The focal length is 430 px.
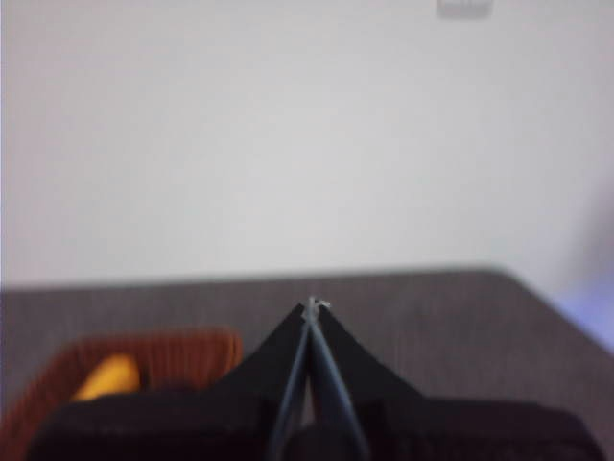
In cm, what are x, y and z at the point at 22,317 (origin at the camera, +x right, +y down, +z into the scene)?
(-44.5, 13.5, 66.2)

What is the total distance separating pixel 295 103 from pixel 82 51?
0.318m

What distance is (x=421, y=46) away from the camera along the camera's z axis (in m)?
0.661

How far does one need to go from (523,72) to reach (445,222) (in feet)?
0.887

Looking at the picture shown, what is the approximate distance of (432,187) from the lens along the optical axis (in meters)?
0.754

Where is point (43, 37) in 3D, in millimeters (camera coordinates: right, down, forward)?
(-388, -274, 619)

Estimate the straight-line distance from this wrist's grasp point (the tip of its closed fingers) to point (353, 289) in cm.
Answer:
62.0

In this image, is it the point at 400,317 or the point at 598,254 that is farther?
the point at 598,254

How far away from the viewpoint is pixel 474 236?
2.626 feet

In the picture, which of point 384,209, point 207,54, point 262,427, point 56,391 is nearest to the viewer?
point 262,427

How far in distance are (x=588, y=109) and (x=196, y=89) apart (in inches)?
24.89

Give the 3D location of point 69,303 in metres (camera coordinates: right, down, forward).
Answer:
(-0.397, 0.121, 0.705)

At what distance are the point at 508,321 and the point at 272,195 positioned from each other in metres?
0.415

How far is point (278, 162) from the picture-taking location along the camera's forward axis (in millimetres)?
717

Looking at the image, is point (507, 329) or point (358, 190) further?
point (358, 190)

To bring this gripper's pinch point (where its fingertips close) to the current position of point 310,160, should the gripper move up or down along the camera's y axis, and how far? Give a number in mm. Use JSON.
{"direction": "up", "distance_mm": 140}

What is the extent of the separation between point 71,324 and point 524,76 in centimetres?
78.8

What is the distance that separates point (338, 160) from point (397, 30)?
8.45 inches

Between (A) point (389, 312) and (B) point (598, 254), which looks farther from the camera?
(B) point (598, 254)

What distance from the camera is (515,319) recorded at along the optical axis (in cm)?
63.0

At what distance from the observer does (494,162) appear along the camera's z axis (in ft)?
2.426

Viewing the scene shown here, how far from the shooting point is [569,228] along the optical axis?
31.49 inches

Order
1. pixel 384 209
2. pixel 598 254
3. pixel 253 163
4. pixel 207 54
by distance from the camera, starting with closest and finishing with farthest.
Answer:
pixel 207 54 → pixel 253 163 → pixel 384 209 → pixel 598 254

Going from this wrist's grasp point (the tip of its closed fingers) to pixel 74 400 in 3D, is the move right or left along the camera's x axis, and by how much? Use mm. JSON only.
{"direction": "left", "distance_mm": 246}

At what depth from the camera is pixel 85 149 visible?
684mm

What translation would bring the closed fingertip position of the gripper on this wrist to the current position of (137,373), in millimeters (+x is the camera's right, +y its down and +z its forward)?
(-190, 129, 334)

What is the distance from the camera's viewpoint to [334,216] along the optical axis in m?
0.765
